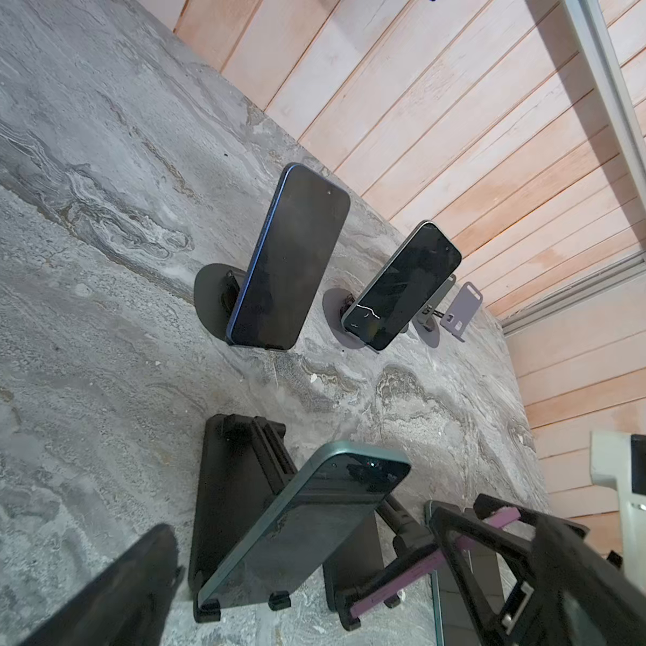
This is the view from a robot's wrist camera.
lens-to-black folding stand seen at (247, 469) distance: 29.1 cm
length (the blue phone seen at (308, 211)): 14.0 cm
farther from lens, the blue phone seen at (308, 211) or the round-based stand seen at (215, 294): the round-based stand
